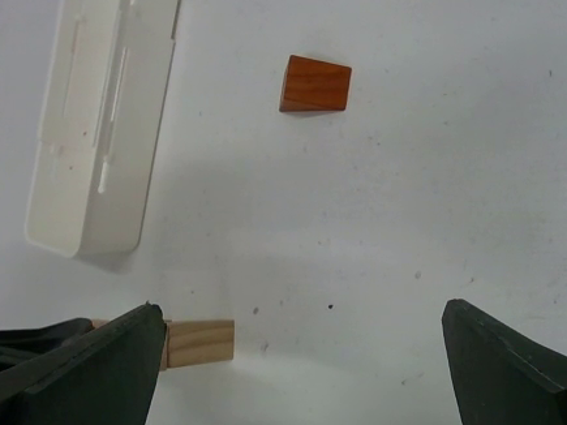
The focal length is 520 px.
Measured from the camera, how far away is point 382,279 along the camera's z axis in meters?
0.310

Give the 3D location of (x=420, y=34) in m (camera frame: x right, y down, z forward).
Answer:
(0.084, -0.108, 0.315)

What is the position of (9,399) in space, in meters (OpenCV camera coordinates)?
(-0.043, 0.029, 0.081)

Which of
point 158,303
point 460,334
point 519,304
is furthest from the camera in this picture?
point 158,303

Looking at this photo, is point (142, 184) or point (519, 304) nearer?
point (519, 304)

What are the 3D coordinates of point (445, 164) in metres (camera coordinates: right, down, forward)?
(0.093, -0.027, 0.294)

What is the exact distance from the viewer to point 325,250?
0.340 meters

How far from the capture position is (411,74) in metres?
0.316

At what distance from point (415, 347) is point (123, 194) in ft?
0.923

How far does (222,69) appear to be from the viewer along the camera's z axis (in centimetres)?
42.8

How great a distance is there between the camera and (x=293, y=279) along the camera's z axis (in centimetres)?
35.4

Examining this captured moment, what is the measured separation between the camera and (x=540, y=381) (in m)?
0.081

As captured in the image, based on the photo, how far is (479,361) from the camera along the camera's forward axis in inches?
4.39

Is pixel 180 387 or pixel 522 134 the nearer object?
pixel 522 134

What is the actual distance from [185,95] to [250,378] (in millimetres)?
243

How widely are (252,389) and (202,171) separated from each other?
177 mm

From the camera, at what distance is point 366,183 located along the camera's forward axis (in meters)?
0.326

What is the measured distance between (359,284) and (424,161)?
0.281 feet

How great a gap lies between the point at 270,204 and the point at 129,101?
160mm

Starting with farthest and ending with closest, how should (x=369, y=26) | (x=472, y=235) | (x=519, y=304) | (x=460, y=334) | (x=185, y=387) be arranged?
(x=185, y=387)
(x=369, y=26)
(x=472, y=235)
(x=519, y=304)
(x=460, y=334)

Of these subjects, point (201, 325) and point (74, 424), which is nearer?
point (74, 424)

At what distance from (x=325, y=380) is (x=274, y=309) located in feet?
0.205

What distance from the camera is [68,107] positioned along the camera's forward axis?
49.5 centimetres
